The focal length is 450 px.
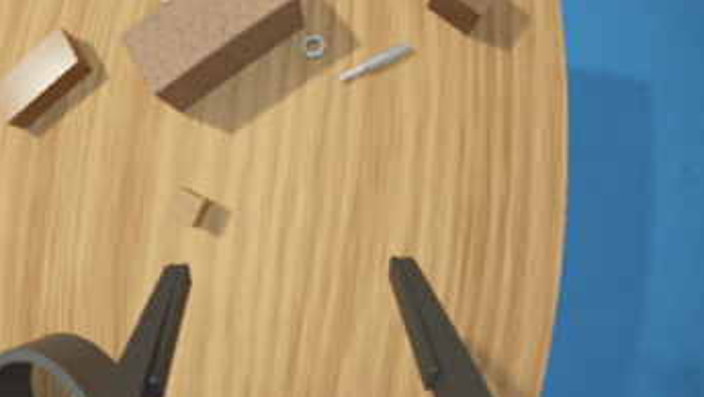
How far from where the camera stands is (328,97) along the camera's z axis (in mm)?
263

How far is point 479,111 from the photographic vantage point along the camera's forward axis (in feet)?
0.874

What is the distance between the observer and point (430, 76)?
0.873ft

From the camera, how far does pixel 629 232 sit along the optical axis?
43.17 inches

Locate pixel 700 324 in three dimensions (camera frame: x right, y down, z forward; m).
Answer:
(1.102, 0.403, 1.098)

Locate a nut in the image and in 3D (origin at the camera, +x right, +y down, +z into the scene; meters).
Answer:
[310, 41], at (-0.024, -0.094, 0.260)

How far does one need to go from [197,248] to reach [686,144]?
142.2 centimetres

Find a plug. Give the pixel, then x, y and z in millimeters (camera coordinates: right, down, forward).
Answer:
(377,60), at (16, -81, 257)

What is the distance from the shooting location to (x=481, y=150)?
26.5cm

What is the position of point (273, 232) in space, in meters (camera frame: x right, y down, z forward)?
(-0.045, 0.020, 0.258)

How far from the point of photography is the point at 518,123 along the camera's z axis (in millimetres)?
267

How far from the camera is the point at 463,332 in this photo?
0.260 meters

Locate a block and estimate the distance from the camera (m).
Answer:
[189,207], 0.239 m

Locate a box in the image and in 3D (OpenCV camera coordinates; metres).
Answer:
(213, 27), at (-0.071, -0.089, 0.216)

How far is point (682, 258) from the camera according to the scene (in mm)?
1103
